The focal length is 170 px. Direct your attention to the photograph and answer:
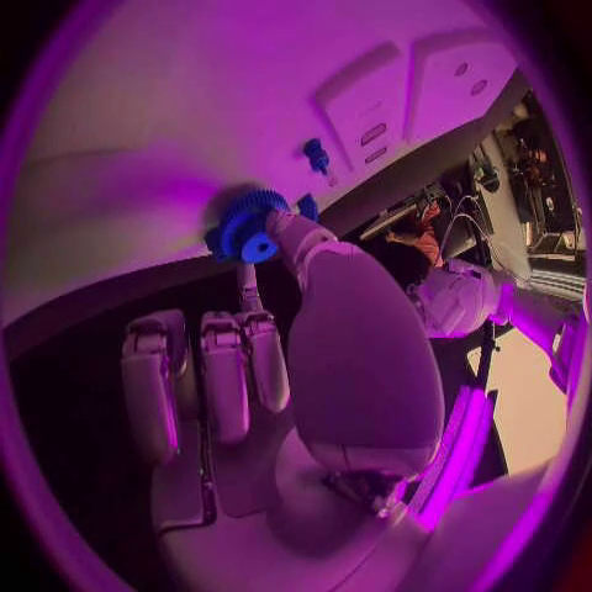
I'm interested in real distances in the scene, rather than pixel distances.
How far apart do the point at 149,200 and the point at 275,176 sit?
0.297 ft

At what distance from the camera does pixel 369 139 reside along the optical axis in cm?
10.3

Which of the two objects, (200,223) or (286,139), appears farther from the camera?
(200,223)

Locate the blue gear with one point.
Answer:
(252, 227)

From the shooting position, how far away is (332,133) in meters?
0.10

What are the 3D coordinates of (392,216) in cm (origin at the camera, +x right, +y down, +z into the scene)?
(86.1, -54.0, 119.6)

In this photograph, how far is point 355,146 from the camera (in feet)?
0.35

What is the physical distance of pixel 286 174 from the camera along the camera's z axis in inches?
4.81

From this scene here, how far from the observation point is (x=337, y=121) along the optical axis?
0.08m

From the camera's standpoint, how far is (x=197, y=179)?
80mm

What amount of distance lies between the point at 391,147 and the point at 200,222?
0.19m

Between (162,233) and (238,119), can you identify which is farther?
(162,233)

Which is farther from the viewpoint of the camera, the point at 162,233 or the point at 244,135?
the point at 162,233

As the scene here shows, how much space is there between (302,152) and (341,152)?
4.0 centimetres

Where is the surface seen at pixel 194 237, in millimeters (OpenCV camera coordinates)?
(-87, -42, 131)

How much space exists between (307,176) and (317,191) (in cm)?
4.3

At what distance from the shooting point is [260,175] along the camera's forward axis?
10.9 centimetres

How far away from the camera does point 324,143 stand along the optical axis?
0.10m
